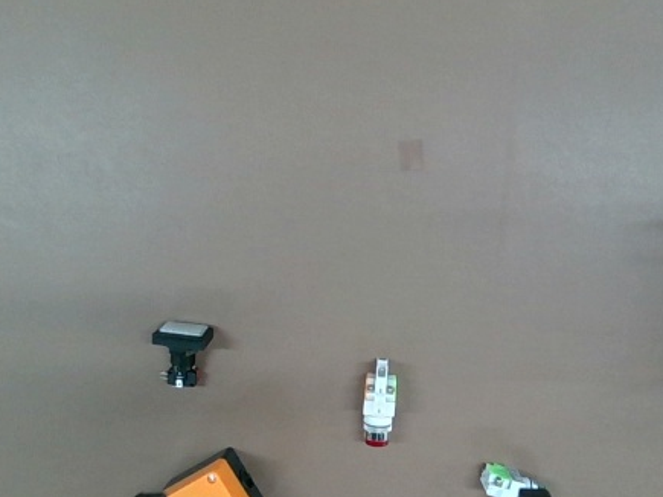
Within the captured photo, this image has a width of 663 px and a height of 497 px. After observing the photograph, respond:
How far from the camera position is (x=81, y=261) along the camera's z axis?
0.607 m

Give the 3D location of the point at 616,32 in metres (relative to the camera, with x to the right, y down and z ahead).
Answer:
(0.275, -0.208, 0.555)

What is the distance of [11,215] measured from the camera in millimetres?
610

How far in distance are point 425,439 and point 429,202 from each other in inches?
9.51

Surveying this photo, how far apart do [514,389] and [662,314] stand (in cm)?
16.7

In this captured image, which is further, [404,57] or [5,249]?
[5,249]

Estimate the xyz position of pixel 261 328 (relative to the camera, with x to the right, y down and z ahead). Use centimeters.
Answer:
(-6.9, 8.1, 59.7)

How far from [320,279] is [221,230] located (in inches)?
4.26

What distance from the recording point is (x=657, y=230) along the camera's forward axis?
22.08 inches

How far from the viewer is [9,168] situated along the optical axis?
1.994ft

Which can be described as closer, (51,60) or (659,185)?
(659,185)

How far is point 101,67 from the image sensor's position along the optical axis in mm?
596

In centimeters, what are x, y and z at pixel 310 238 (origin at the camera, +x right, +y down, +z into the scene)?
(-2.0, -0.9, 58.9)

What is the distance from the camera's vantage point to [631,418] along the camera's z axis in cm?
57.1

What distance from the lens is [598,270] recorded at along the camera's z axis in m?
0.568

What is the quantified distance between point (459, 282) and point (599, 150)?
7.43 inches

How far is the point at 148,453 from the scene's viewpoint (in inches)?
24.11

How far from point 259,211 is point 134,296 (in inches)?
5.98

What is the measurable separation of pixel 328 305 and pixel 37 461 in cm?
34.2

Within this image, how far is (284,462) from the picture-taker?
60.2 centimetres
